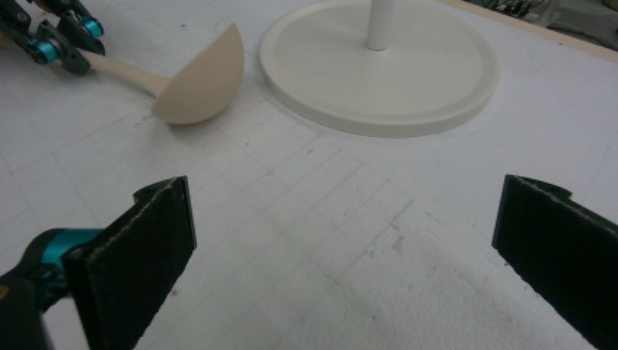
need distance the spot at column 249, row 127 to the spot at column 394, row 213
In metres, please. Round it.
Answer: 0.12 meters or so.
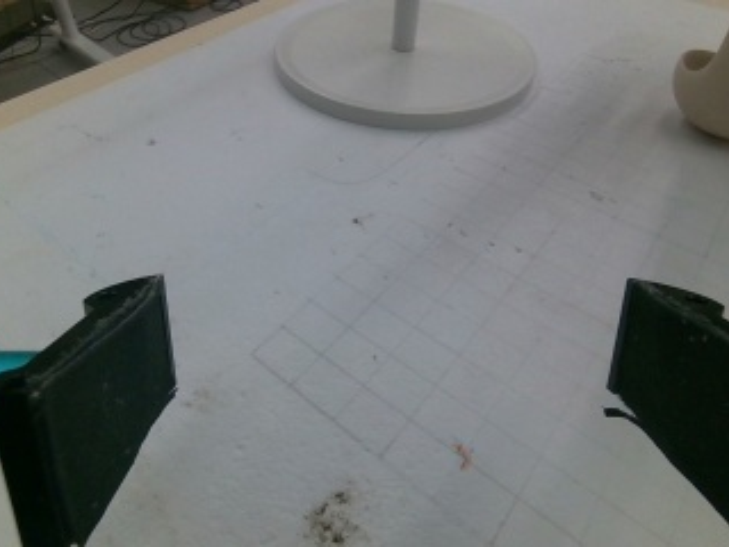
need distance the spot at column 691, row 354 to the spot at column 689, row 245
In metres, please. Round it.
Answer: 0.24 meters or so.
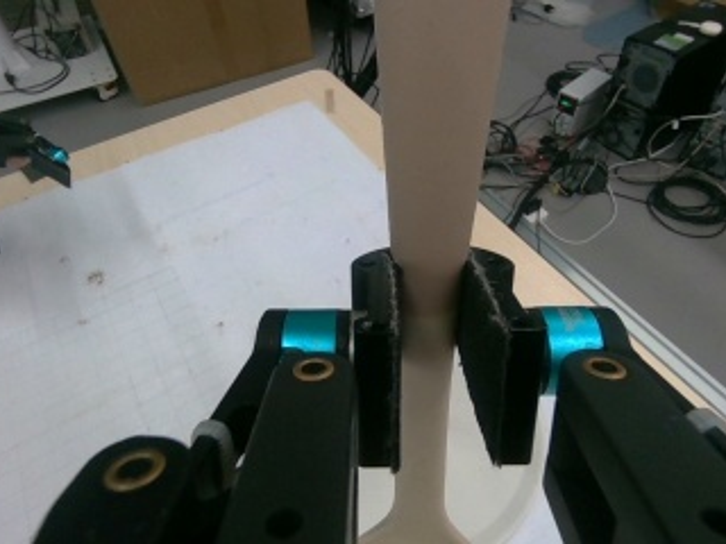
need distance the spot at column 529, row 116 to the spot at column 284, row 177
In metres, please. Round it.
Answer: 1.41 meters or so.
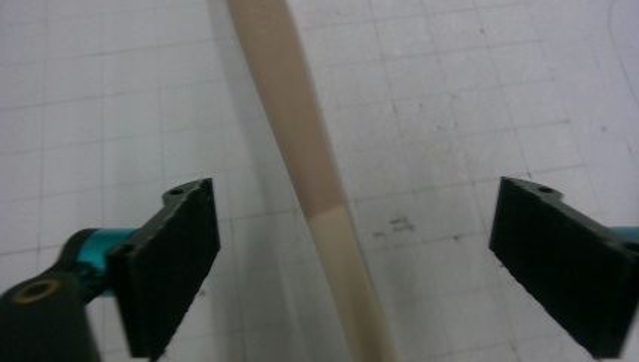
need distance the spot at column 178, row 139 to the spot at column 587, row 227
In metres, please. Round it.
Answer: 0.13 meters or so.
